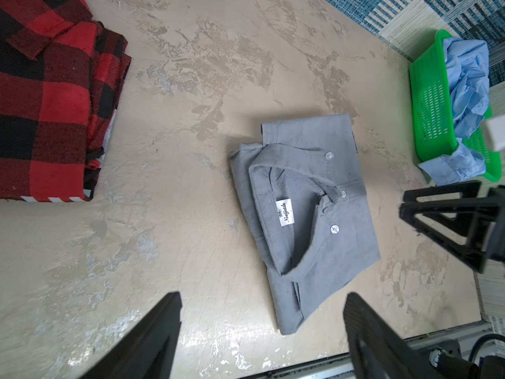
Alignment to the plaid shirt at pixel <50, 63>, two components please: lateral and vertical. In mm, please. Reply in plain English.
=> 203 mm to the left and 93 mm up should do it.
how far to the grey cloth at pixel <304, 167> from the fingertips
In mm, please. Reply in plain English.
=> The grey cloth at pixel <304, 167> is 221 mm away.
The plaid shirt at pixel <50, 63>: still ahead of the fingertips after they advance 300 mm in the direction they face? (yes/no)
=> No
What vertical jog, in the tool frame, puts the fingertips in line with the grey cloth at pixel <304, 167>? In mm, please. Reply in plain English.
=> The up/down offset of the grey cloth at pixel <304, 167> from the tool axis, in gripper coordinates, is 26 mm down.
